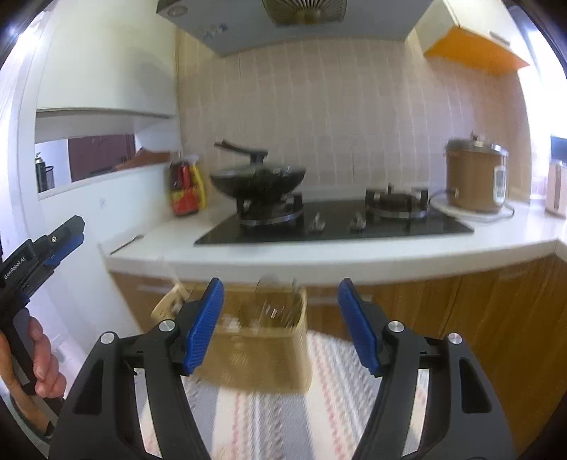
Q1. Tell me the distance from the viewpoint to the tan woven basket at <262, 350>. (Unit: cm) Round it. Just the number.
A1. 20

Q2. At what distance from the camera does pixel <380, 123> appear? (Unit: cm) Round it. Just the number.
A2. 78

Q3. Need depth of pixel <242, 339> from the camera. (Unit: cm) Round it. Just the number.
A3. 20

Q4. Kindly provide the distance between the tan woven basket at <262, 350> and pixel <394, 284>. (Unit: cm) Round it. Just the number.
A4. 30

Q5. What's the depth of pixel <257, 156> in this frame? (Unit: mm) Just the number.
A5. 654

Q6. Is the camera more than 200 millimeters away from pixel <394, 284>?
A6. Yes

